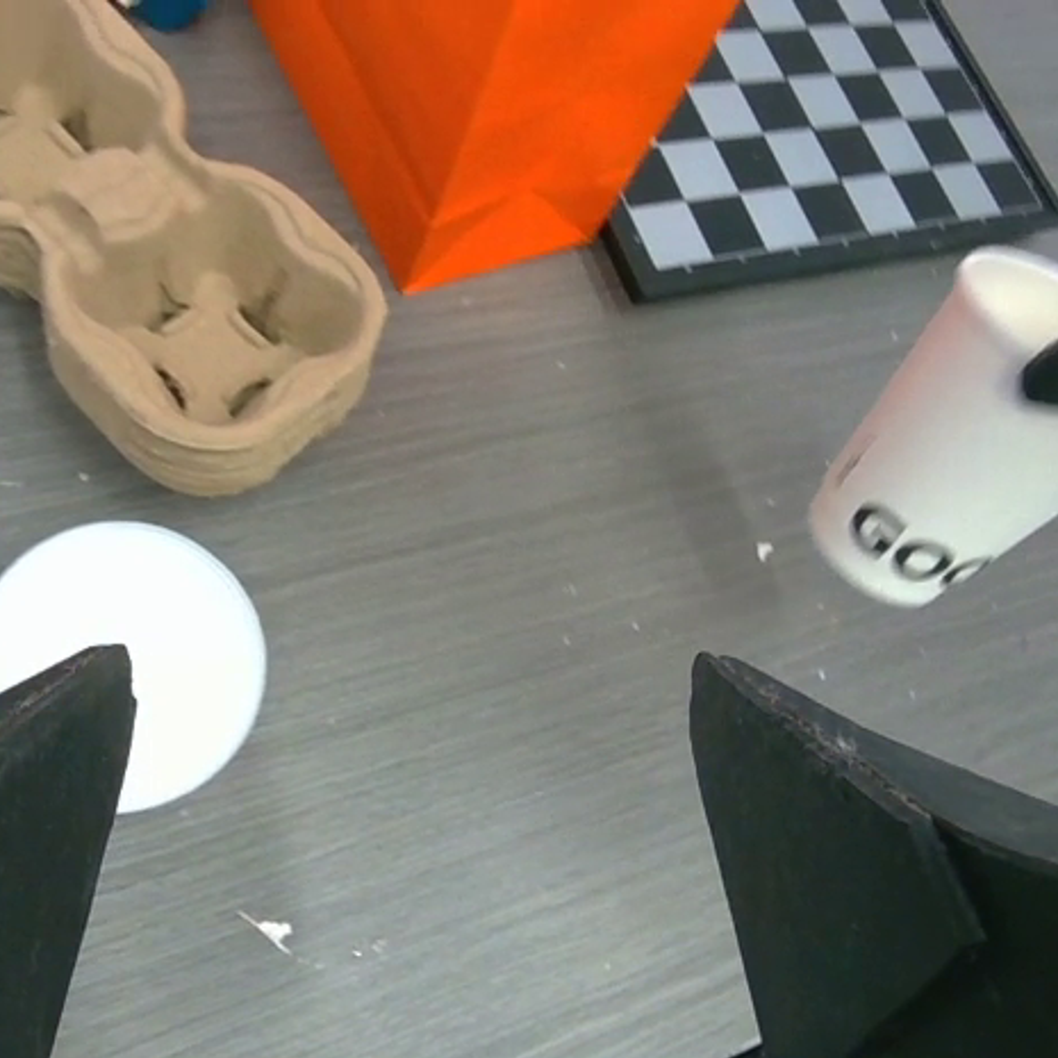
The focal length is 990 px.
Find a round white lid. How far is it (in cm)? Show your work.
Pixel: (114, 585)
Edges: (9, 567), (242, 738)
Apparent size = sqrt((242 - 9)^2 + (738 - 567)^2) = 289 px
Actual size ≈ 9.1 cm
Depth = focal length * actual size / apparent size = 990 * 9.1 / 289 = 31.2 cm
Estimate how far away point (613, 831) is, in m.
0.400
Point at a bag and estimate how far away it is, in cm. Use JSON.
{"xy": [488, 103], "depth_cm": 35.4}
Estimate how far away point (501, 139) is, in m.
0.382
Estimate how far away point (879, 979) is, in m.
0.088
